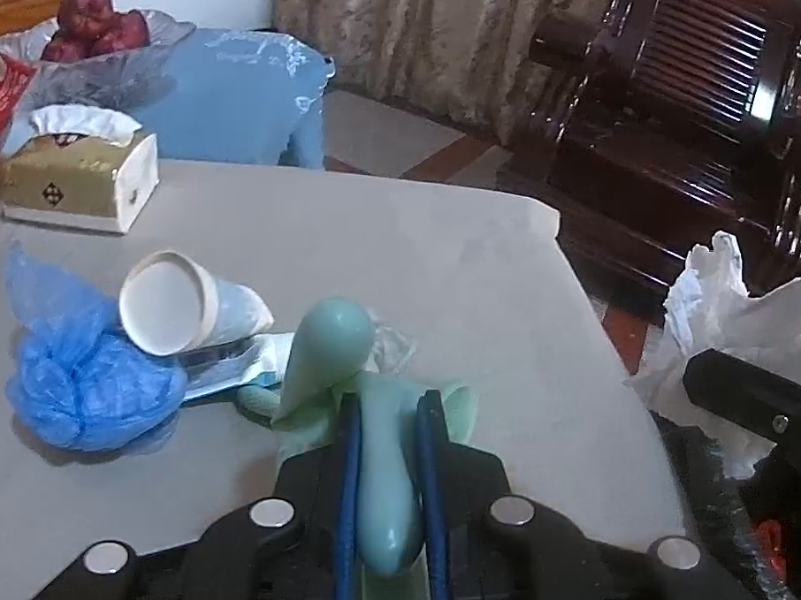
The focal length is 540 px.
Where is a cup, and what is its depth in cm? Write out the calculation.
Location: (174, 306)
Edge pixels: (181, 252), (203, 346)
Span in pixels = √((203 - 181)² + (346 - 252)²) = 97 px
True span ≈ 4.7 cm
Distance = focal length × true span / span in pixels = 540 × 4.7 / 97 = 26.2 cm
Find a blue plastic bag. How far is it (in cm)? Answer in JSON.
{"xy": [80, 390], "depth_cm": 22.3}
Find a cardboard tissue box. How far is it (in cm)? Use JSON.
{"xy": [86, 170], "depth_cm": 35.2}
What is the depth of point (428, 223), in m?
0.470
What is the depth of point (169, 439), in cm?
25.4
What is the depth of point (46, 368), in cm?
21.6
